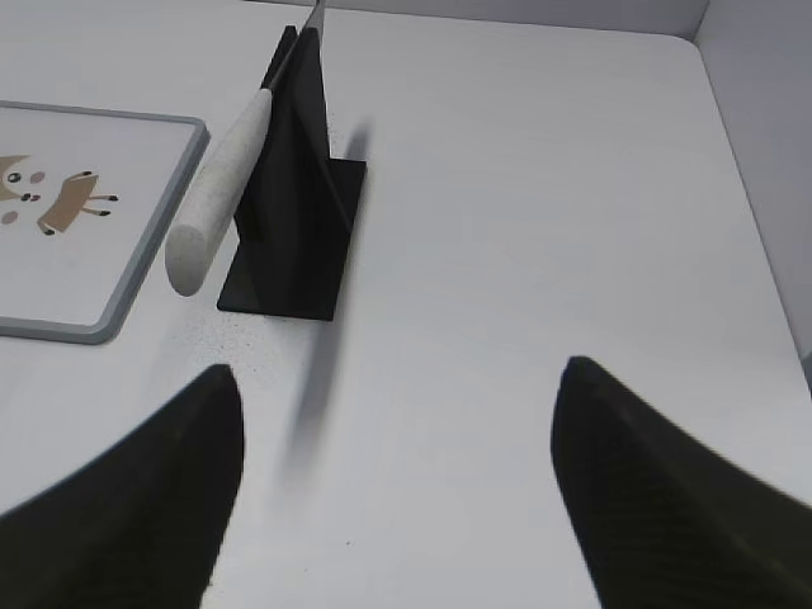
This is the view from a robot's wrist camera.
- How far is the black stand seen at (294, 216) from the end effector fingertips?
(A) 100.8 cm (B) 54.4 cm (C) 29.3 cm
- (C) 29.3 cm
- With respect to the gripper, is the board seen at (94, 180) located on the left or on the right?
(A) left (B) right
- (A) left
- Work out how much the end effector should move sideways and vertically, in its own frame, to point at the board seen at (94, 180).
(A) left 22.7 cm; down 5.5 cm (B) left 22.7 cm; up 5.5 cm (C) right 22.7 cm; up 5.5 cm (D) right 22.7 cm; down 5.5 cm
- (A) left 22.7 cm; down 5.5 cm
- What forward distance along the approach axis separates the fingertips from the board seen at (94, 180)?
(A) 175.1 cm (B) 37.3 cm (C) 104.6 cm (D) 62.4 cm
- (B) 37.3 cm
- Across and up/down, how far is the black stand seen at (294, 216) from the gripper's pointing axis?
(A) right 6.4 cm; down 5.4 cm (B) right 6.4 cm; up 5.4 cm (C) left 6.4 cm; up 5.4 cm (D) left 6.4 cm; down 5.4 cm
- (D) left 6.4 cm; down 5.4 cm
